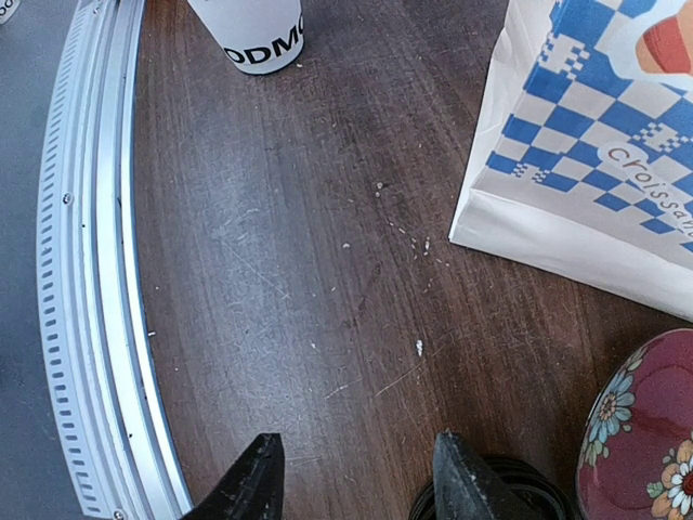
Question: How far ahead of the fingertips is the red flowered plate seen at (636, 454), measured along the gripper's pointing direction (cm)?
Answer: About 4.2 cm

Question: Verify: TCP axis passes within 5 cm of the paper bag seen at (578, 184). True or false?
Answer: False

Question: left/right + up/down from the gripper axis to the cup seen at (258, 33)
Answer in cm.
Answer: Left: 6.4 cm; up: 14.0 cm

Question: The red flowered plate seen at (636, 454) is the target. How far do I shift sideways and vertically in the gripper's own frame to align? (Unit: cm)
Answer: Right: 19.2 cm; down: 10.5 cm

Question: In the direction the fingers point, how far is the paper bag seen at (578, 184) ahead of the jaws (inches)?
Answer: About 1.9 in

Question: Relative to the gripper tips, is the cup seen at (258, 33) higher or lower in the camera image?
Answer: Higher

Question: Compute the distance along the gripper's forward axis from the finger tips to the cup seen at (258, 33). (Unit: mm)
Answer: About 187 mm

